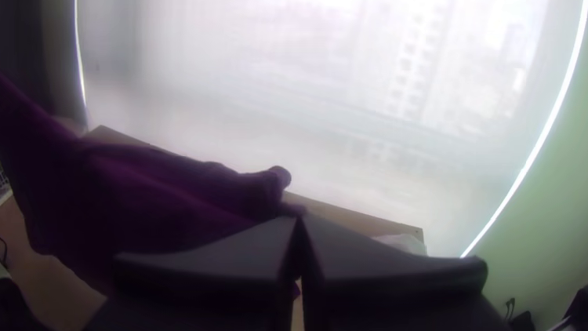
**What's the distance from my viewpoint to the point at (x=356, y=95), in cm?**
That's 74.5 cm.

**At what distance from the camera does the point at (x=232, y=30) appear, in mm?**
719 mm from the camera.

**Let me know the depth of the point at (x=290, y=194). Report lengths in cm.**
It's roughly 75.8 cm from the lens.

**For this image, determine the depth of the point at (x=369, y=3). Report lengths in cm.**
That's 58.4 cm.

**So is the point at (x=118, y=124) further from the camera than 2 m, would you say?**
No

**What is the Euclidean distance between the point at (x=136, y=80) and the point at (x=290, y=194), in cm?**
Roughly 76.2 cm.

